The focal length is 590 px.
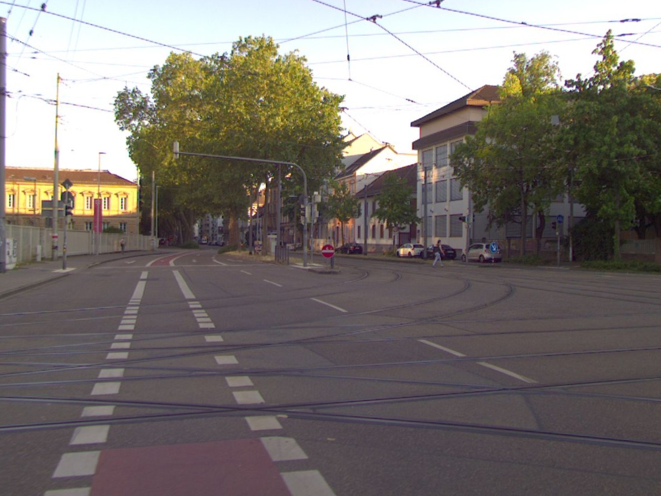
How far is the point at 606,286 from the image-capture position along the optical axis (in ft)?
71.3

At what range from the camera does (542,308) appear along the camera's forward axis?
1376 cm

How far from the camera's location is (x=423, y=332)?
9.96 m

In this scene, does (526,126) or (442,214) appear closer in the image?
(526,126)

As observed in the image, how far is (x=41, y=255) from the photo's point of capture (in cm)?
3506

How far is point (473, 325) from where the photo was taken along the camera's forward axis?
35.5 ft

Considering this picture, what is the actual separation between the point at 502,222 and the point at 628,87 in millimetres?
18686

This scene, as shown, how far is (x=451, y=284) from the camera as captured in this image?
21.2 metres

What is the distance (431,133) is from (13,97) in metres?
51.7

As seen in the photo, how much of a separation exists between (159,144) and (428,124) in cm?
3072

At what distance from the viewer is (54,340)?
28.5ft

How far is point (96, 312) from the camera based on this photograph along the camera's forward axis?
12181 mm

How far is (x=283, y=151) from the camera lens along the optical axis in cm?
3885

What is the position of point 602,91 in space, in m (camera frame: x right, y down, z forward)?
(16.50, -9.20, 36.96)

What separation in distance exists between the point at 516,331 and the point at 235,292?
9212mm

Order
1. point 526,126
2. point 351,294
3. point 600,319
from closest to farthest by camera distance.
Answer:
point 600,319 < point 351,294 < point 526,126

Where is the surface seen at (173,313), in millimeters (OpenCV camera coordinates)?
(-3258, 1321, 12003)

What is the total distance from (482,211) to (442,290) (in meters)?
38.6

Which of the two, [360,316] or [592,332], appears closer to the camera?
[592,332]

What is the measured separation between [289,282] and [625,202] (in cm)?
2639

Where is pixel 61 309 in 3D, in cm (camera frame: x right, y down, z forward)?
(-585, 130, 1243)

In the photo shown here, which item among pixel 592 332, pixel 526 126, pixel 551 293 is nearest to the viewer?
pixel 592 332

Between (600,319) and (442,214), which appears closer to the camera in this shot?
(600,319)
